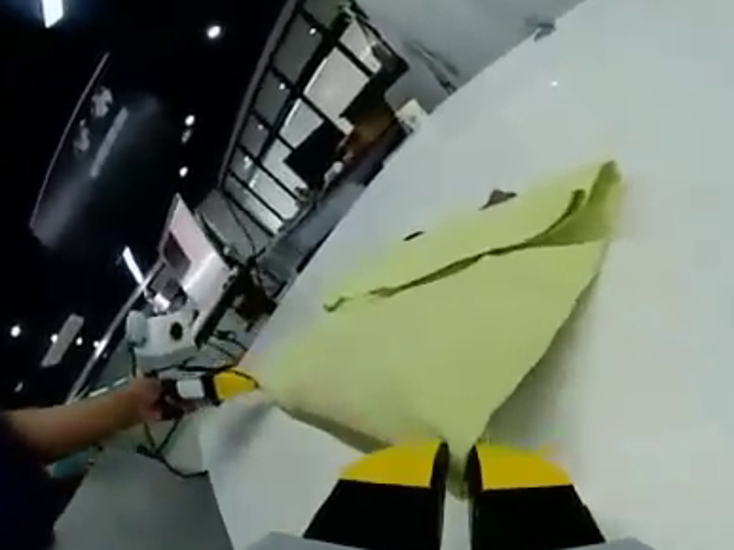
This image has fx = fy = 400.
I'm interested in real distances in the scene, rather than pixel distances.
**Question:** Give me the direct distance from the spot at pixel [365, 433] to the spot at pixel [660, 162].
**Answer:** about 8.6 in

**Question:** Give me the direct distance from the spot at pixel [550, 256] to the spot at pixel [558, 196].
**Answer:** about 2.3 in

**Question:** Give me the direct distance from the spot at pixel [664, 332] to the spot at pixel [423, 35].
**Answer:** about 113.0 in

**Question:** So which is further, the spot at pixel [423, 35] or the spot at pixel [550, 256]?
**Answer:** the spot at pixel [423, 35]

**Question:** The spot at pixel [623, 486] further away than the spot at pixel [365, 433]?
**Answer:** no

